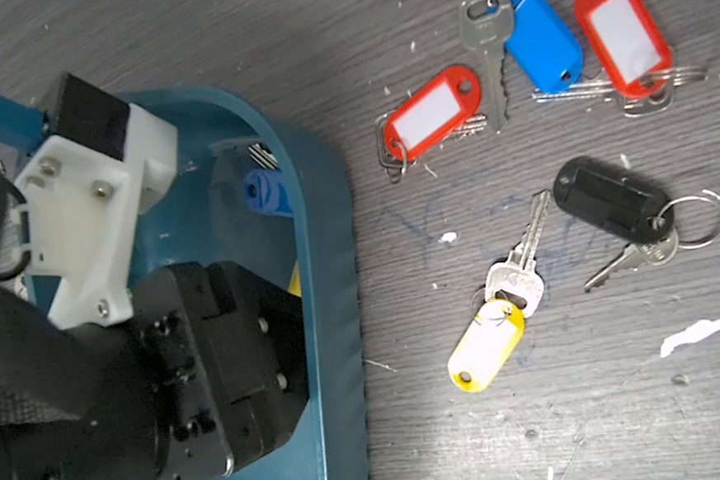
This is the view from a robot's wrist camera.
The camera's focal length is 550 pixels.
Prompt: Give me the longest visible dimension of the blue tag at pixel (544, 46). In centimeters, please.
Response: It measures roughly 3.7 cm.

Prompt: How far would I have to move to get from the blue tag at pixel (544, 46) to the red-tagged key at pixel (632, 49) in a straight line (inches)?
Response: It's about 1.3 in.

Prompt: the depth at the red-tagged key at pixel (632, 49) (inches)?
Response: I'd estimate 8.4 in.

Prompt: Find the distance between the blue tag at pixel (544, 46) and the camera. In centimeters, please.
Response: 22.3 cm from the camera.

